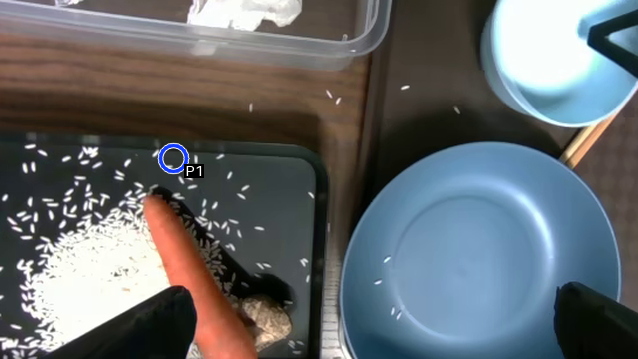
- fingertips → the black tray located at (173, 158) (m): 0.236
